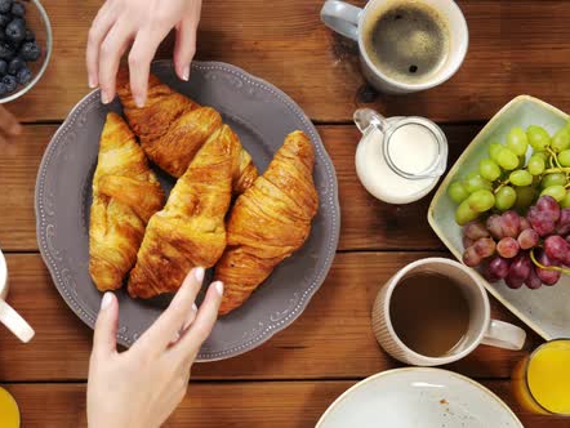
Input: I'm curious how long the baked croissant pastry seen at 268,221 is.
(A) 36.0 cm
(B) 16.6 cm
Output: (B)
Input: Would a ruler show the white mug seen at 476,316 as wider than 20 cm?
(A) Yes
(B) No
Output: (B)
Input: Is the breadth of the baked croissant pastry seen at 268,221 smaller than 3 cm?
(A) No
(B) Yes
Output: (A)
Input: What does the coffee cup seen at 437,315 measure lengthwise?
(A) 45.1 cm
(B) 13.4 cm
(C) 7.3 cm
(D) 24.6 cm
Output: (B)
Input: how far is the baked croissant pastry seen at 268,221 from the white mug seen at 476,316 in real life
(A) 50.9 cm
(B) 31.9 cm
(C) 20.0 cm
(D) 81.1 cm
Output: (C)
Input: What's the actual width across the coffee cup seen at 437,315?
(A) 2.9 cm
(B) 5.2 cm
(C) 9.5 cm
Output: (C)
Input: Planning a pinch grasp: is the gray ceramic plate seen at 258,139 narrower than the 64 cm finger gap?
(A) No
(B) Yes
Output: (B)
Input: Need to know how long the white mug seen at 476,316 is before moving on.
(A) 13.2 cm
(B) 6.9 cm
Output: (A)
